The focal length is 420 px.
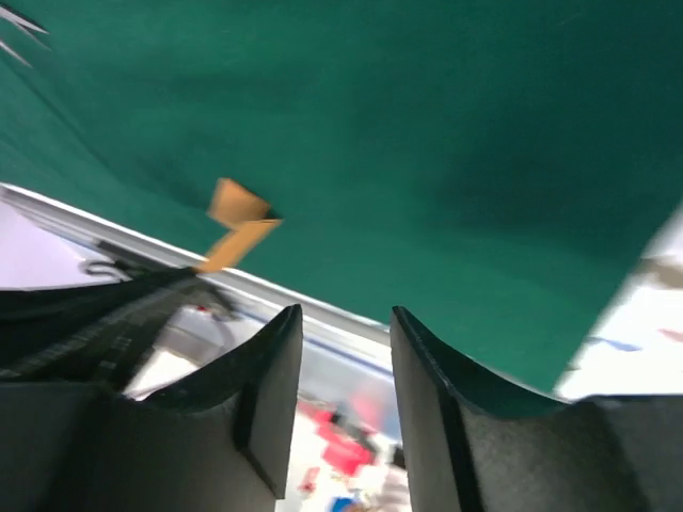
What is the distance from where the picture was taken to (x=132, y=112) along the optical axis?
7.71 inches

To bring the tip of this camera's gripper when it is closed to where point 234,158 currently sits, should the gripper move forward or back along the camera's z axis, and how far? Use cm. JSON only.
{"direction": "forward", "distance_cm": 3.8}

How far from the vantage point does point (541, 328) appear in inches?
7.21

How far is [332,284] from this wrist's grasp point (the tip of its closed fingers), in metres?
0.110

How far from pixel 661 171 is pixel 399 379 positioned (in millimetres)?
84

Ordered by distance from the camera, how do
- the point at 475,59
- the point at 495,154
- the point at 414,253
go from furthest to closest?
the point at 414,253, the point at 495,154, the point at 475,59

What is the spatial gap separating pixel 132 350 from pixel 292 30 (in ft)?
0.609

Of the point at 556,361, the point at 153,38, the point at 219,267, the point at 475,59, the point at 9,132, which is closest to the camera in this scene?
the point at 475,59

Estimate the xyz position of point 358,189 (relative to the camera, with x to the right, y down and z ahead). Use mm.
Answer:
(3, -28, 162)

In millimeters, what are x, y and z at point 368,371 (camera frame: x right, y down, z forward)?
(18, 106, 409)

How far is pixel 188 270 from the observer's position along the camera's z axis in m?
0.234

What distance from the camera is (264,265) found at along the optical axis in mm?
290

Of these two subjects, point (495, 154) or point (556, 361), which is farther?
point (556, 361)

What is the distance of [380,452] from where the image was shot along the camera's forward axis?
3.639 feet

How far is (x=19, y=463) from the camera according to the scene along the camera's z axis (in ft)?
0.100

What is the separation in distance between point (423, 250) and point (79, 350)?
0.533ft

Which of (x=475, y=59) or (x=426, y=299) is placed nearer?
(x=475, y=59)

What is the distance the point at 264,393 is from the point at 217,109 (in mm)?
121

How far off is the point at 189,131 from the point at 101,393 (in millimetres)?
172

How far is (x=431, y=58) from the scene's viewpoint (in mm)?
101

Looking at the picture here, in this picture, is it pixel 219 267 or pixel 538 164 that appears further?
pixel 219 267

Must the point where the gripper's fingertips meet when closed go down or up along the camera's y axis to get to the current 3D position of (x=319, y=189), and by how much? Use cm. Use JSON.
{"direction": "up", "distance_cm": 4.8}

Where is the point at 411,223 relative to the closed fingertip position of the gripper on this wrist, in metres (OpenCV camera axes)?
(0.025, -0.033, 0.015)

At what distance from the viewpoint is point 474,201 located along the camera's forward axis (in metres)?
0.136

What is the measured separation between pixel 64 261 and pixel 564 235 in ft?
2.456

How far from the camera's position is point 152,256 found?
439 millimetres

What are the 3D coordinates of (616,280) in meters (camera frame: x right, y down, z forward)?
(0.087, 0.006, 0.136)
